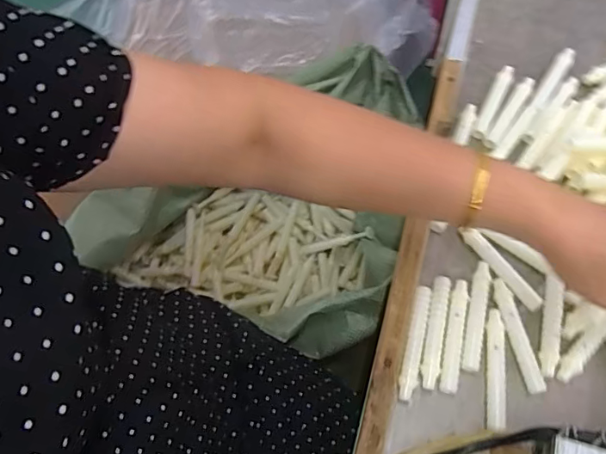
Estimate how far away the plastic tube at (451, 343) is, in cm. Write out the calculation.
Edge pixels: (461, 279), (447, 393)
Physical size ≈ 9.4 cm
Apparent size = √((461 − 447)² + (393 − 279)²) = 115 px
Focal length ≈ 520 px
Depth = focal length × physical size / apparent size = 520 × 9.4 / 115 = 42.5 cm
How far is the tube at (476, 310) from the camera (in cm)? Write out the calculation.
Edge pixels: (483, 262), (469, 372)
Physical size ≈ 9.2 cm
Apparent size = √((483 − 469)² + (372 − 262)²) = 111 px
Depth = focal length × physical size / apparent size = 520 × 9.2 / 111 = 43.1 cm
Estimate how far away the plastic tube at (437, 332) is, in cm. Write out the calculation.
Edge pixels: (442, 276), (427, 389)
Physical size ≈ 9.4 cm
Apparent size = √((442 − 427)² + (389 − 276)²) = 114 px
Depth = focal length × physical size / apparent size = 520 × 9.4 / 114 = 42.9 cm
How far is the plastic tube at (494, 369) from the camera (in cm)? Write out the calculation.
Edge pixels: (496, 309), (496, 431)
Physical size ≈ 9.7 cm
Apparent size = 431 − 309 = 122 px
Depth = focal length × physical size / apparent size = 520 × 9.7 / 122 = 41.3 cm
